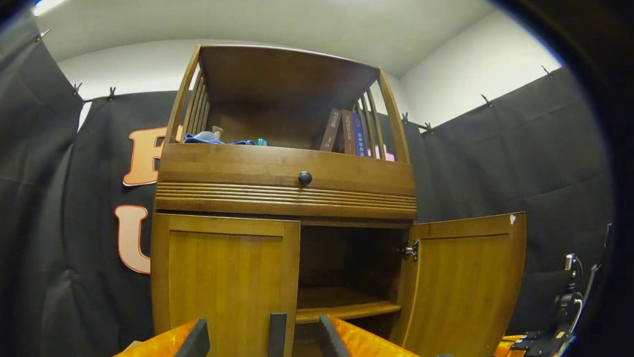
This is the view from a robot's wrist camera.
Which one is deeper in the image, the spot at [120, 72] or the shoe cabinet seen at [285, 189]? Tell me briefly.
the spot at [120, 72]
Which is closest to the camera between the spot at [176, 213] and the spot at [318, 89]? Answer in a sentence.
The spot at [176, 213] sits closer.
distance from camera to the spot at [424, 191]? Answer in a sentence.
That's 127.7 centimeters.
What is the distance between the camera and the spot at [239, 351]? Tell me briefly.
Roughly 30.7 centimeters from the viewpoint.
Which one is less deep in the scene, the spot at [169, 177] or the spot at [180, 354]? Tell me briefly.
Closer: the spot at [180, 354]
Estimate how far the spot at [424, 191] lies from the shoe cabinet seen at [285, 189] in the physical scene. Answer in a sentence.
The distance is about 109.3 centimeters.
